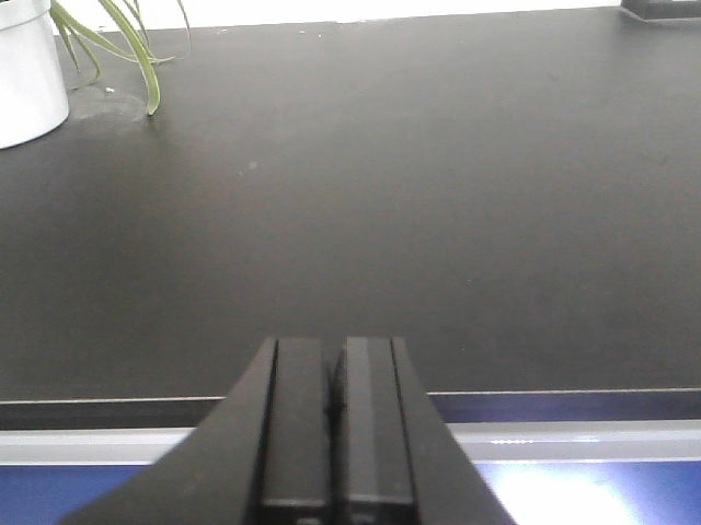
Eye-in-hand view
Q: Report the depth value at the white pot seen at column 24, row 71.
A: 0.501 m.
Q: Give me the depth of the spot at pixel column 20, row 95.
A: 0.503 m.
Q: Of the spot at pixel column 380, row 152 and the spot at pixel column 623, row 322, is the latter farther from the camera? Write 1 for yes and 0 for no.
A: 0
Q: depth of the spot at pixel column 90, row 336
A: 0.308 m.
